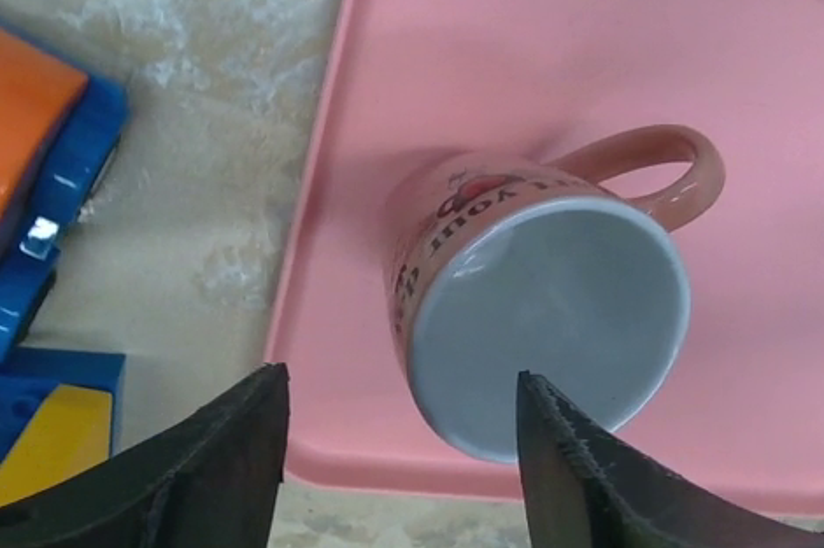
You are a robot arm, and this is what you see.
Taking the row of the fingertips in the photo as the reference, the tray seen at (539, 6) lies above it.
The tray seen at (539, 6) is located 5.2 inches from the end effector's fingertips.
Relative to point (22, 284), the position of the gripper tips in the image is lower.
